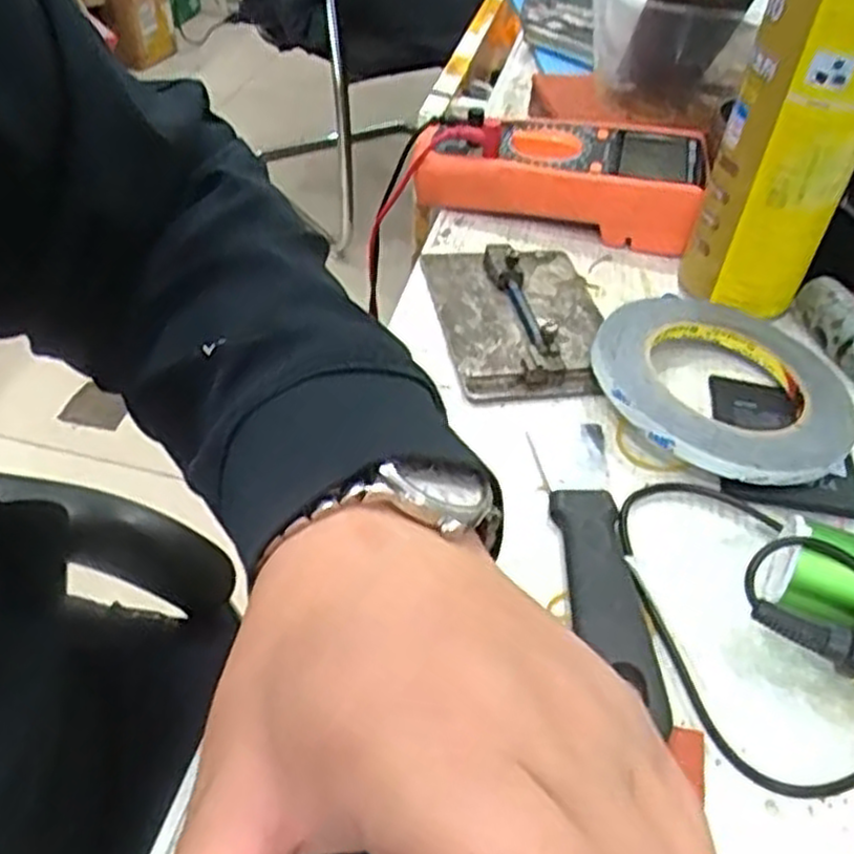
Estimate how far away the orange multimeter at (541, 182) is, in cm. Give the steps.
Edges: (423, 160), (702, 199)
Physical span ≈ 17.6 cm
Apparent span = sqrt((702 - 423)^2 + (199 - 160)^2) = 282 px
Focal length ≈ 830 px
Depth = focal length * physical span / apparent span = 830 * 17.6 / 282 = 51.8 cm
